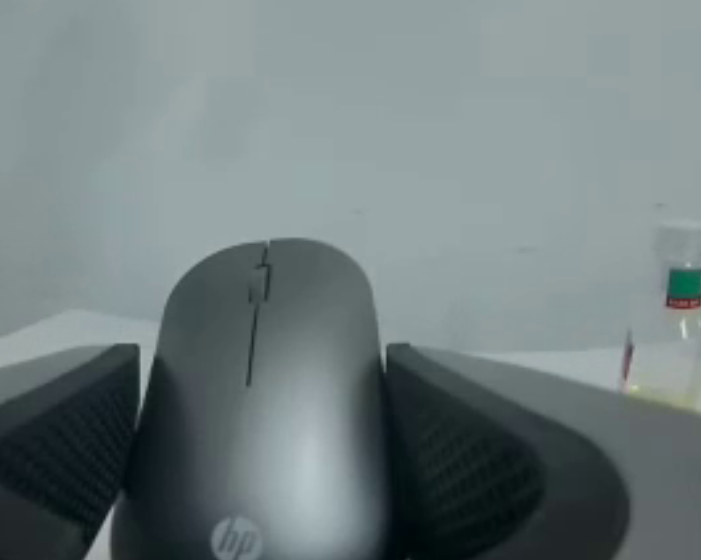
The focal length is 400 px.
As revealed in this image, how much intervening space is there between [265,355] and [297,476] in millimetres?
25

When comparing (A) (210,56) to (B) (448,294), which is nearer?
(A) (210,56)

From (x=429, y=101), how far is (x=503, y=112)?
0.397 feet

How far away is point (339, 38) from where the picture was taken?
1.798ft

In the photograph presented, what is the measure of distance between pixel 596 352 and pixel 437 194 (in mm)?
322

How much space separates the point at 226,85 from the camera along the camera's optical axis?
1.833ft

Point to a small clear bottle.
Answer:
[673, 318]

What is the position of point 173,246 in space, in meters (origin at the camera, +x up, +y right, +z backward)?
(0.046, -0.297, -0.638)

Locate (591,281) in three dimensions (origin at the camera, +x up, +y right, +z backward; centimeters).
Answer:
(-2.0, 41.1, -68.1)

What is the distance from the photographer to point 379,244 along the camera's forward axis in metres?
0.651

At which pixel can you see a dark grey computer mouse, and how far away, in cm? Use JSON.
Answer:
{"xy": [273, 466], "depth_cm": 7.7}

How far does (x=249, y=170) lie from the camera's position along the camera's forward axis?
0.606 m

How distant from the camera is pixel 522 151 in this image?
0.614 metres

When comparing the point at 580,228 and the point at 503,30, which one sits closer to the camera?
the point at 503,30

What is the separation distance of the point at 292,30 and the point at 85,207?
19.11 inches

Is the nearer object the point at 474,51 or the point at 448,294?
the point at 474,51

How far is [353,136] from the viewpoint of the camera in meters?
0.598

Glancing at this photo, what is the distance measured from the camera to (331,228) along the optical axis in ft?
2.103

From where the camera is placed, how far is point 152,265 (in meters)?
0.647
